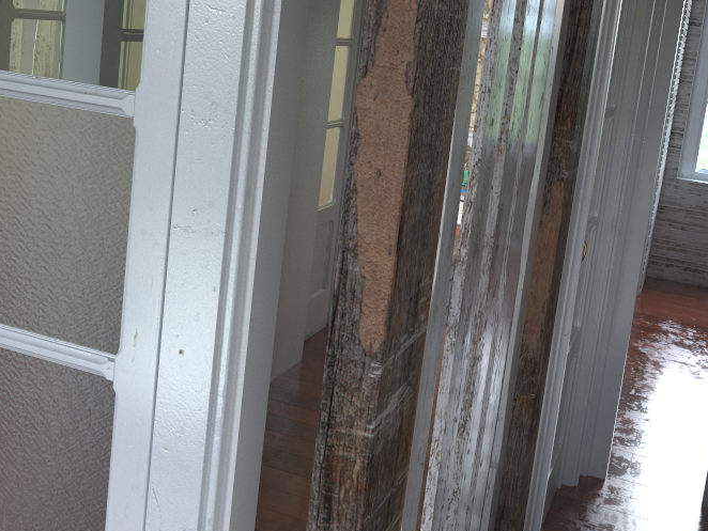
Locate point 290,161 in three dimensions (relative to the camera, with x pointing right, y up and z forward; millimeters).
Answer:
(-100, 163, 1484)

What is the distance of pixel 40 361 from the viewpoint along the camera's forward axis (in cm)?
162

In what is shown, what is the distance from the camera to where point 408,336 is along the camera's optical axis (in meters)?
1.15

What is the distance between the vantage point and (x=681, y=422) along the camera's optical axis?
4.70 metres

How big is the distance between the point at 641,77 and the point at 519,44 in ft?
6.66

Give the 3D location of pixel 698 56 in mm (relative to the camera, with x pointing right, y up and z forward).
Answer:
(2644, 1600, 7116)

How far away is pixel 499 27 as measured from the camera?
4.88ft

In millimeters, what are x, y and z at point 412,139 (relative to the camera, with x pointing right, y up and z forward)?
(63, 136, 1013)

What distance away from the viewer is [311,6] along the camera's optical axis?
4.16 m

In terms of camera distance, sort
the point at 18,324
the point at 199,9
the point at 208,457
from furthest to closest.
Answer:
the point at 18,324 → the point at 208,457 → the point at 199,9

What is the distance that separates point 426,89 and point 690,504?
3.33 meters

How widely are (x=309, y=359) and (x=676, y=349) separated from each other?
2319 mm

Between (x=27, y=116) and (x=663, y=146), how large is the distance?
5742 millimetres

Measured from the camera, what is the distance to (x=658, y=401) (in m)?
4.93

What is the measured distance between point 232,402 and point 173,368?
0.11 meters

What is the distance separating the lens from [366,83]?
1.01 metres

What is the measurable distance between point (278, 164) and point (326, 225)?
3.75 metres

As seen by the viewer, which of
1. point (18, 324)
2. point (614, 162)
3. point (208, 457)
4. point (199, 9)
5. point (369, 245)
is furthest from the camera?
point (614, 162)

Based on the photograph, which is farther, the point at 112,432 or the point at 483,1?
the point at 112,432

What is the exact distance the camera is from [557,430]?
143 inches

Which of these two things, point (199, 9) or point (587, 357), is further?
point (587, 357)

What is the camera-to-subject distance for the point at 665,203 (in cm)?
731

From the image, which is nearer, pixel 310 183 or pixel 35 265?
pixel 35 265
